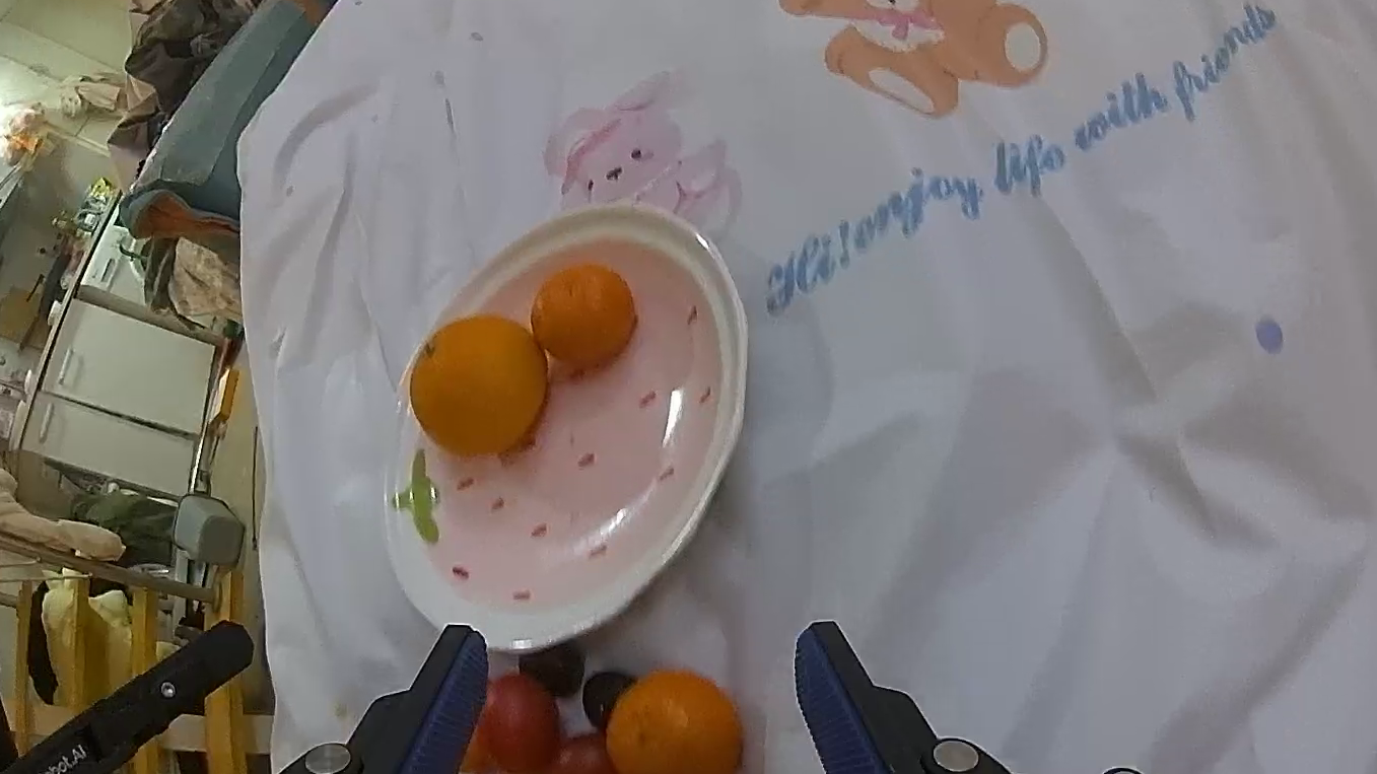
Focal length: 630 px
Measured along the camera's axes, the move that sends the pink strawberry-print plate at 676,534 to where the small mandarin at 582,314 is comes to 3.5 cm left, 8.4 cm up and 5.0 cm forward.
Sliding the loose mandarin at 674,731 over to the small mandarin at 582,314 would move it in the image in this vertical direction: up.
